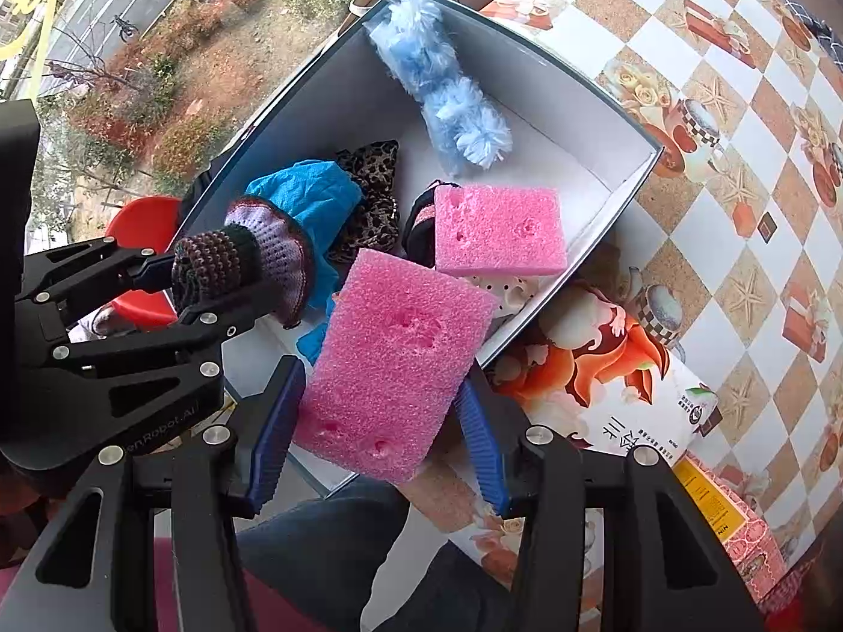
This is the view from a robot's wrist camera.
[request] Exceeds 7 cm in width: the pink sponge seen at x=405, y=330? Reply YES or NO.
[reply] NO.
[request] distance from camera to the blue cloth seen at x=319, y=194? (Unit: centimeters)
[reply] 22.2 cm.
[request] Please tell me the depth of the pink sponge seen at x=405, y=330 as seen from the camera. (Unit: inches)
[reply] 4.2 in.
